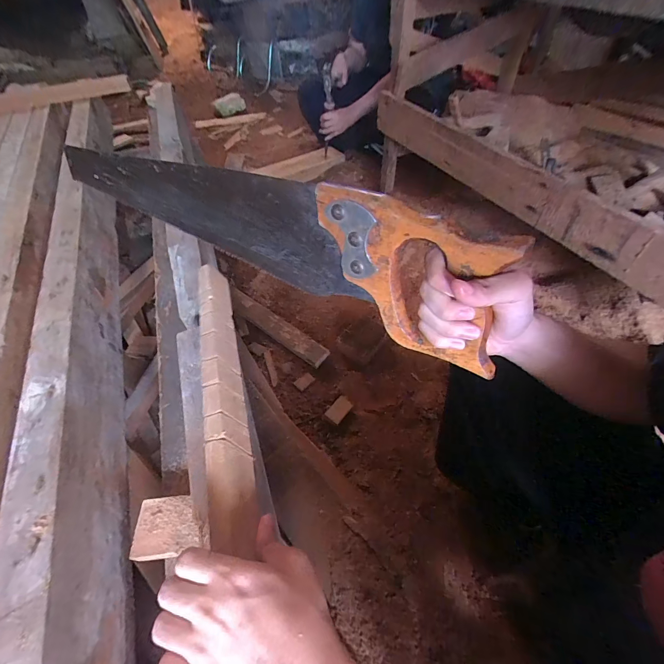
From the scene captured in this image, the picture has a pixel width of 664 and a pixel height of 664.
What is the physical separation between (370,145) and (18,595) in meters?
1.607

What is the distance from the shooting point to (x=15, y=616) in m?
0.275

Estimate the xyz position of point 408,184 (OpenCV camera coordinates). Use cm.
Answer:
(29.6, -57.2, 131.5)

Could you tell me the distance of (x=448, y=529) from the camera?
2.112ft

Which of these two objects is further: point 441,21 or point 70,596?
point 441,21

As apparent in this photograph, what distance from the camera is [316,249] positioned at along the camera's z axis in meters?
0.320

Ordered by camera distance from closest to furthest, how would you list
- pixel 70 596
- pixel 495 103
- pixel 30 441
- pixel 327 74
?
pixel 70 596 → pixel 30 441 → pixel 495 103 → pixel 327 74

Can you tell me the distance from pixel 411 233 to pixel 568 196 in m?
0.654

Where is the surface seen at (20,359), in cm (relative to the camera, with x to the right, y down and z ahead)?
(-44.1, 3.9, 47.9)

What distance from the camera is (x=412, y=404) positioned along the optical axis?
0.794 m

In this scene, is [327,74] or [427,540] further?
[327,74]

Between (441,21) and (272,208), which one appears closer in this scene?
(272,208)

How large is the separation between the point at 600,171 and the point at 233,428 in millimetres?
1134

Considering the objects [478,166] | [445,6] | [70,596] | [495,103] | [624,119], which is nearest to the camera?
[70,596]

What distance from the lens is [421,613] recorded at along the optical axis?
56.2 centimetres

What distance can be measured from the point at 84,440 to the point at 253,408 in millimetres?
375

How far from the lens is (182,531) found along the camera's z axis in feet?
1.210

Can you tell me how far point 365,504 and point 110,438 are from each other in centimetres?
46.5

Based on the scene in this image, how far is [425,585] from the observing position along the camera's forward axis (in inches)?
23.15

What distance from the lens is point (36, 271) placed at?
24.54 inches

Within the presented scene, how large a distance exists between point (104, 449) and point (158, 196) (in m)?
0.334

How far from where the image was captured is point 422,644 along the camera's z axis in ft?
1.751

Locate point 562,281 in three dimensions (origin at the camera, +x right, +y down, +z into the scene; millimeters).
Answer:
(697, -153, 1021)
